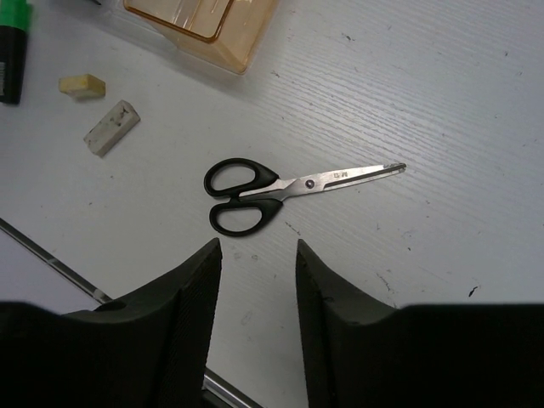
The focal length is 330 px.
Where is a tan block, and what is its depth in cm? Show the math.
Location: (82, 85)
Edges: (59, 89), (104, 84)
Span in pixels = √((104 − 59)² + (89 − 84)²) = 45 px
Real span ≈ 3.9 cm
Depth = focal length × real span ÷ span in pixels = 330 × 3.9 ÷ 45 = 28.6 cm
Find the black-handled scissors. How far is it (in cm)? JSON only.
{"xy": [255, 191], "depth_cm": 27.1}
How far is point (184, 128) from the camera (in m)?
0.291
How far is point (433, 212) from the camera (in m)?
0.239
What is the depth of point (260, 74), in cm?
27.3
